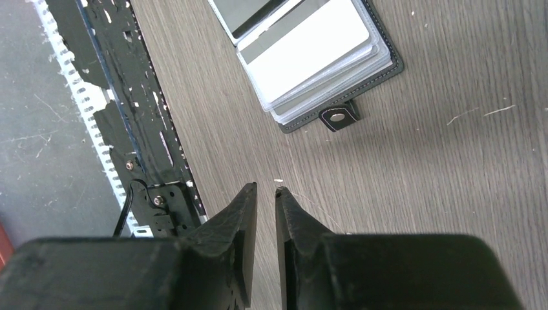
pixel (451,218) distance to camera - 21cm
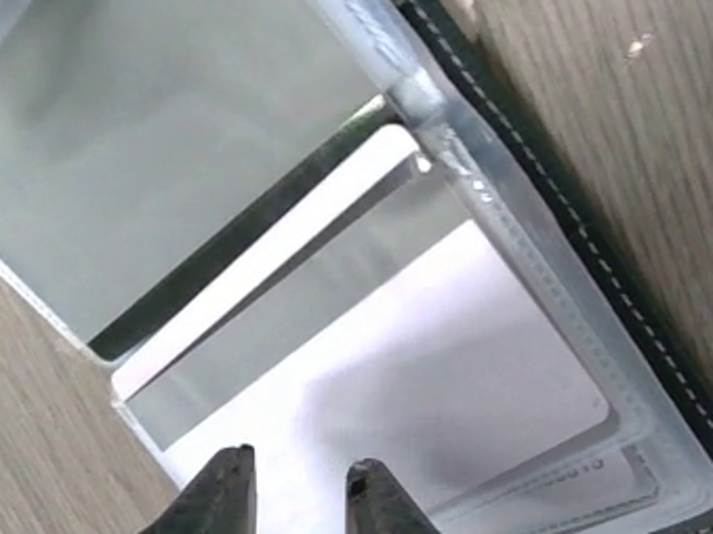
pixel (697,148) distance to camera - 13cm
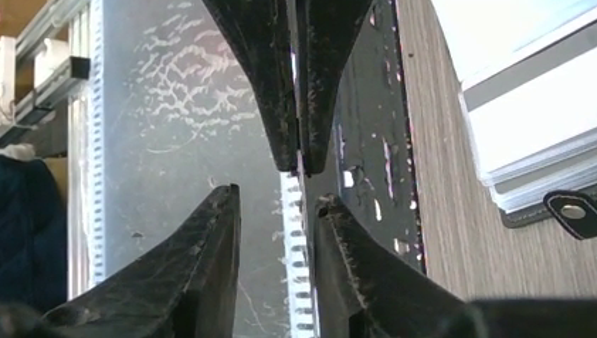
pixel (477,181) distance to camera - 35cm
